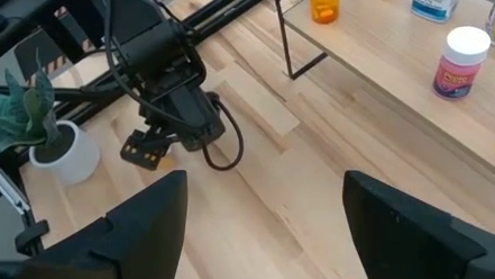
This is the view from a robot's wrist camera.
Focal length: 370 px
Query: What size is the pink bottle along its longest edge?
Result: 8.0 cm
